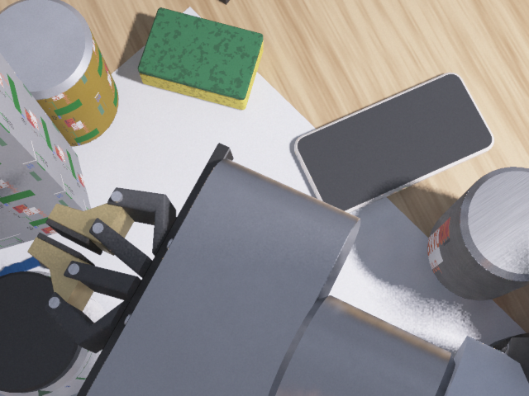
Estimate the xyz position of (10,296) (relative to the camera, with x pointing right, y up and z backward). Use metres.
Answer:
(-0.158, -0.061, -0.500)

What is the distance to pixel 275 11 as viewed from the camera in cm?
65.7

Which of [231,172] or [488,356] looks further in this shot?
[231,172]

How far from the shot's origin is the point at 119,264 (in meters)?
0.61

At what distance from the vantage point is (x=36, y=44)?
530 mm

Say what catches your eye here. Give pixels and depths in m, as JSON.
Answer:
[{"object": "sponge", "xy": [201, 58], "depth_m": 0.616}]

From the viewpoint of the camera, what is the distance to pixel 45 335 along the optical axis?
49.5 centimetres

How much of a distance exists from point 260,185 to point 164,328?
0.07 meters

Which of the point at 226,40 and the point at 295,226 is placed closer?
the point at 295,226

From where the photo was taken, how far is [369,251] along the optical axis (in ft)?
2.00

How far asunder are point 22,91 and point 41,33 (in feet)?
0.25

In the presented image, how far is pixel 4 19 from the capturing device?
0.53 meters

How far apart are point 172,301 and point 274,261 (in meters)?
0.04

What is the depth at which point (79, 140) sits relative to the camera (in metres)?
0.61

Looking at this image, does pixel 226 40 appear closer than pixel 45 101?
No

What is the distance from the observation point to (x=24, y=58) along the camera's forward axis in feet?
1.73

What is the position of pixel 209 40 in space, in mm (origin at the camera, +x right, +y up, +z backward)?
(-42, 122, -620)

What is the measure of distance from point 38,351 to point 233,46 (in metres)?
0.27
